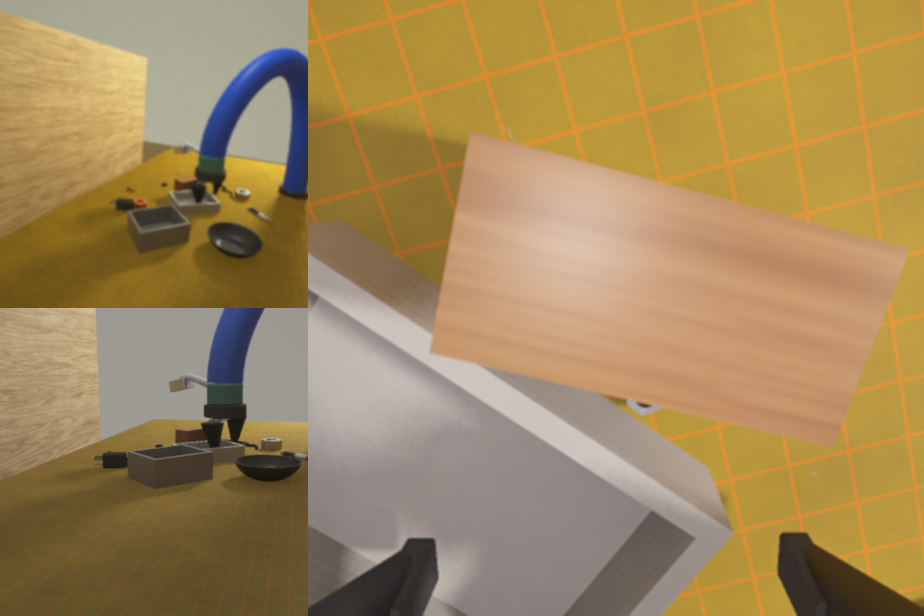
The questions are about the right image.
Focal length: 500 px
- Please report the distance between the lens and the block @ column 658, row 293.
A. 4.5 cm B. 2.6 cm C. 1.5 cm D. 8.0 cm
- D. 8.0 cm
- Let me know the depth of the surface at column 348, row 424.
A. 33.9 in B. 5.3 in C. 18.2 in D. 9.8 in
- B. 5.3 in
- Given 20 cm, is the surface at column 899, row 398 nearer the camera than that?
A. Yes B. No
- A. Yes
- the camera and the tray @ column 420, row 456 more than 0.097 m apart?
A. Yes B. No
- A. Yes
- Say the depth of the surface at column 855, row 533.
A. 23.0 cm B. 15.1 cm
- B. 15.1 cm
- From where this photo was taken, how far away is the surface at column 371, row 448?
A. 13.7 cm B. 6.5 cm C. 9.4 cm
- A. 13.7 cm
